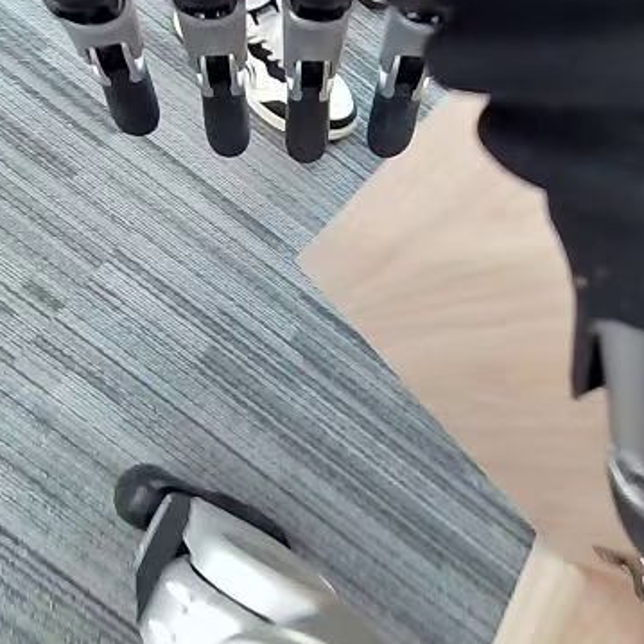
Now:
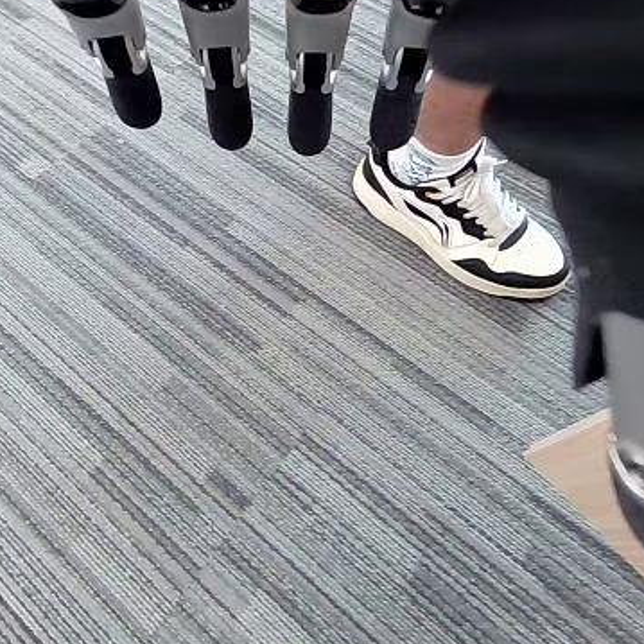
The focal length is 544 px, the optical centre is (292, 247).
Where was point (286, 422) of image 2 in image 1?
[99, 240]
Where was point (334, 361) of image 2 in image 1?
[147, 188]
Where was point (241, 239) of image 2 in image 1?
[55, 66]
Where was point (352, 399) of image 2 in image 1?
[163, 221]
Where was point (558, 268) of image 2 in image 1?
[348, 112]
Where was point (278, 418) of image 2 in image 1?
[92, 236]
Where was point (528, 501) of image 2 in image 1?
[300, 299]
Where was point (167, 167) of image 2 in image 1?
out of view
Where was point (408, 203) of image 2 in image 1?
hidden
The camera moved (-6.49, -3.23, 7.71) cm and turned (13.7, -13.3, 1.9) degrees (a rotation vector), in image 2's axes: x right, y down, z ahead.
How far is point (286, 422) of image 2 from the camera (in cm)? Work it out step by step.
Match in image 1: (99, 240)
Lens distortion: small
Without the rotation = (99, 240) rotated by (-13.7, 13.3, -1.9) degrees = (232, 374)
Disparity in x = 232 - 286 = -54 px
Pixels from centre = 232 - 292 = -60 px
Depth = (focal length * move right - pixels from centre * move ahead) / disparity = (544 * (-6.49) - (-60) * 7.71) / (-54) = (-3530.56 - (-462.6)) / (-54) = -3067.96 / (-54) = 56.8 cm
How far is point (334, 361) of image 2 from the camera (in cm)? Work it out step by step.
Match in image 1: (147, 188)
Lens distortion: small
Without the rotation = (147, 188) rotated by (-13.7, 13.3, -1.9) degrees = (277, 322)
Disparity in x = 277 - 334 = -57 px
Pixels from centre = 277 - 292 = -15 px
Depth = (focal length * move right - pixels from centre * move ahead) / disparity = (544 * (-6.49) - (-15) * 7.71) / (-57) = (-3530.56 - (-115.65)) / (-57) = -3414.91 / (-57) = 59.9 cm
